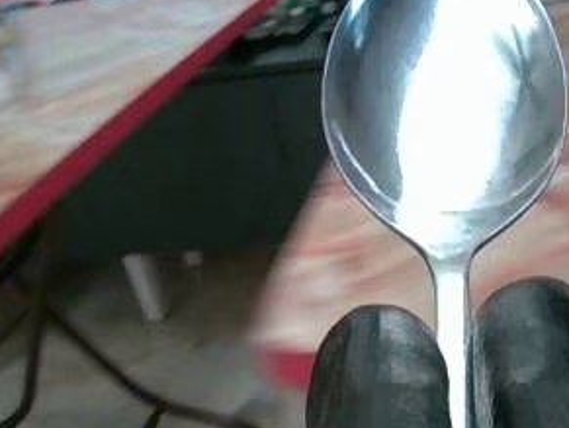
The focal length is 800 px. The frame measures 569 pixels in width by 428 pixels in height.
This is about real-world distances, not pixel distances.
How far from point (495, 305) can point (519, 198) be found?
0.092 feet

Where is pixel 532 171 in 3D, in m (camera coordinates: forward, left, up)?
(0.121, -0.039, 0.007)

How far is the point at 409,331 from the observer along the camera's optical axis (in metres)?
0.095

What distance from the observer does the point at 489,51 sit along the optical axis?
0.126 metres

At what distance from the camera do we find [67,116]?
60.6 cm

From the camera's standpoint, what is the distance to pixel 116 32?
893 mm

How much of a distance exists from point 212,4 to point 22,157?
17.58 inches

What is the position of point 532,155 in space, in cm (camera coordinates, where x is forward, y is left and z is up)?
(12.1, -3.9, 0.9)

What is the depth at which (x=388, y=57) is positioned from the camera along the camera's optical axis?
0.420 feet

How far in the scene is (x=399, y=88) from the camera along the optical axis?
4.97 inches

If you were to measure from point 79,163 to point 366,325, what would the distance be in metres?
0.457

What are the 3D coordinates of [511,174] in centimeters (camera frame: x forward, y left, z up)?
(12.1, -3.5, 0.6)

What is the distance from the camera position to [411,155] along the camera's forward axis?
0.406 ft

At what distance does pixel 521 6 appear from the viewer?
127mm

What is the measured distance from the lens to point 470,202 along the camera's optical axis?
0.121 m
